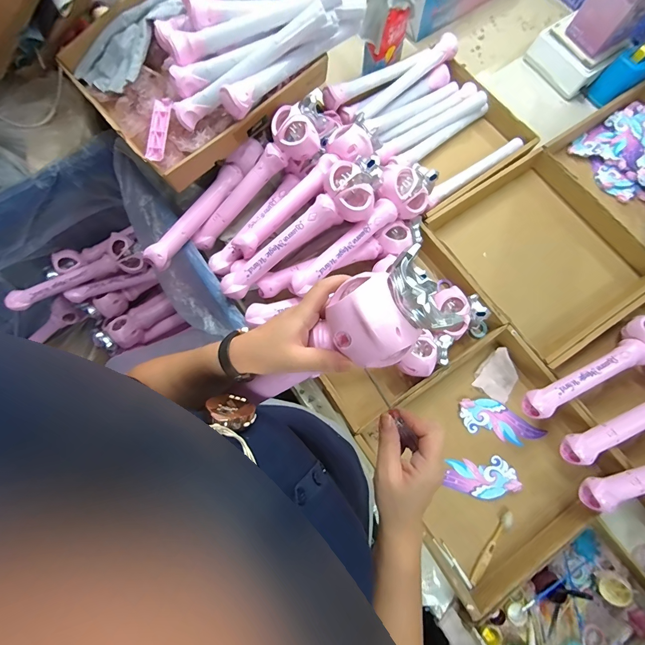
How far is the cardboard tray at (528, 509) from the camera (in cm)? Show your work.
Edge pixels: (430, 381), (560, 550)
True size ≈ 41.2 cm
Size in pixels = √((560 - 430)² + (550 - 381)²) = 213 px
Focal length ≈ 330 px
Distance = focal length × true size / size in pixels = 330 × 41.2 / 213 = 63.8 cm
